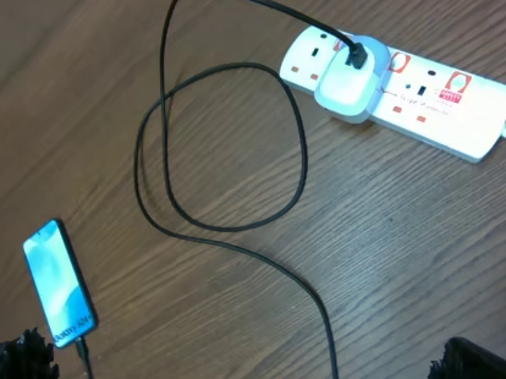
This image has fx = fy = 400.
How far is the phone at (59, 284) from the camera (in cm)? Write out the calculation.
Real size ≈ 15.5 cm
Edge pixels: (41, 229), (78, 338)
Apparent size = sqrt((78 - 41)^2 + (338 - 229)^2) = 115 px
Distance from the camera = focal length * real size / apparent size = 400 * 15.5 / 115 = 53.9 cm
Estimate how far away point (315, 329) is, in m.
0.383
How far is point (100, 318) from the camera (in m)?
0.489
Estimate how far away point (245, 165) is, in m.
0.430
